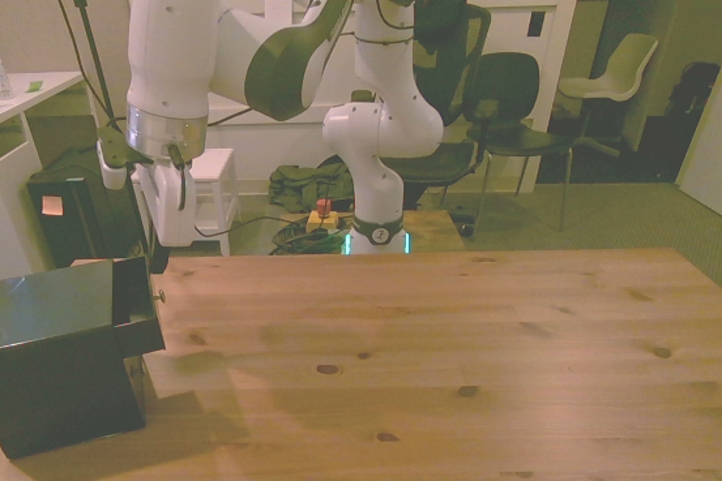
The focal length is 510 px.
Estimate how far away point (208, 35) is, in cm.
49.8
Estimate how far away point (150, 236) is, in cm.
64.4
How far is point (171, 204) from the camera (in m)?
0.524
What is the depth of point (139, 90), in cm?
51.7
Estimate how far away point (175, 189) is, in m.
0.521
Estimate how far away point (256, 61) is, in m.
0.534
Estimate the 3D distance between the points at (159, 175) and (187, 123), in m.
0.062
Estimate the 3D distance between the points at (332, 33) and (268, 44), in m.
0.105
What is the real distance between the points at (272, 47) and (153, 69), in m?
0.125
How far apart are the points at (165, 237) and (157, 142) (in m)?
0.101
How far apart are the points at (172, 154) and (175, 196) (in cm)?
4.6
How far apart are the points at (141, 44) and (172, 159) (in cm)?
11.0
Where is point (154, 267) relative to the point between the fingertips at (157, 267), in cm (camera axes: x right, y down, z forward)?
0.0, 0.1, -1.1
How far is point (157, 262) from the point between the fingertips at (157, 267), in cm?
1.8
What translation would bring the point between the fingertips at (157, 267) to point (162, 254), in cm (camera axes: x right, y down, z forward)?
1.4, -1.6, -2.3
